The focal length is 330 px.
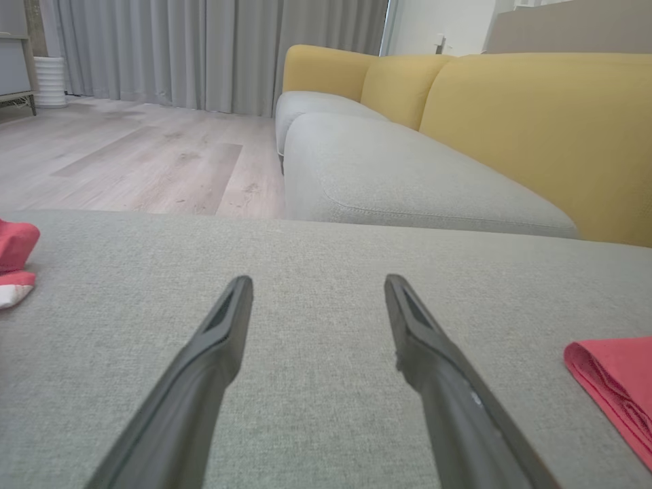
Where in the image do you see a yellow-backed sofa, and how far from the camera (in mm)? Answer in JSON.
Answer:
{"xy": [561, 135], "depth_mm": 810}

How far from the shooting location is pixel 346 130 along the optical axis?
3.508 ft

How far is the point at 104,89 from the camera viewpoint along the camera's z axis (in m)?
3.104

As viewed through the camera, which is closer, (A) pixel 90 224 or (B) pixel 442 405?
(B) pixel 442 405

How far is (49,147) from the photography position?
5.429ft

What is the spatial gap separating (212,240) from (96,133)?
7.339 feet

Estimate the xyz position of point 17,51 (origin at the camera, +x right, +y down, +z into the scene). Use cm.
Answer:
(-194.7, -122.8, 198.3)

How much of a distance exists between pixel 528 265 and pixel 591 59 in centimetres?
77.2

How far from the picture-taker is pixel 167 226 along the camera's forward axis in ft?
1.111

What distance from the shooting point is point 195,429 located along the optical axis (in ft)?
0.199

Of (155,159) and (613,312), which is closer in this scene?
(613,312)

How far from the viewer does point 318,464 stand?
0.144 meters

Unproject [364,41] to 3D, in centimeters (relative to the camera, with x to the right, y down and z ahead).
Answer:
(36.6, -196.4, 327.1)

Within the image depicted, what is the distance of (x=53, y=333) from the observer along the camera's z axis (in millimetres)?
186

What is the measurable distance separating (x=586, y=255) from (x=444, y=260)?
220mm

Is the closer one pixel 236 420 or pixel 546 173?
pixel 236 420

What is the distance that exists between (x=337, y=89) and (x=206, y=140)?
3.569 feet

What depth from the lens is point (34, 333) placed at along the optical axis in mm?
184
